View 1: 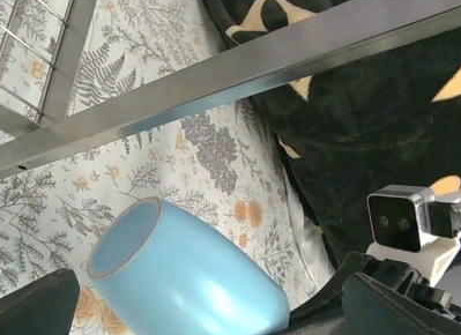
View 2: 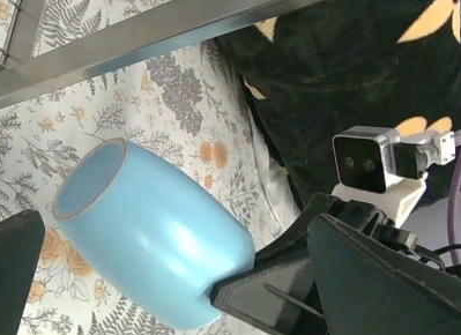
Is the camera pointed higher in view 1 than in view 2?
yes

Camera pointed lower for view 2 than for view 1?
yes

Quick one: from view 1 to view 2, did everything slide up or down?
up

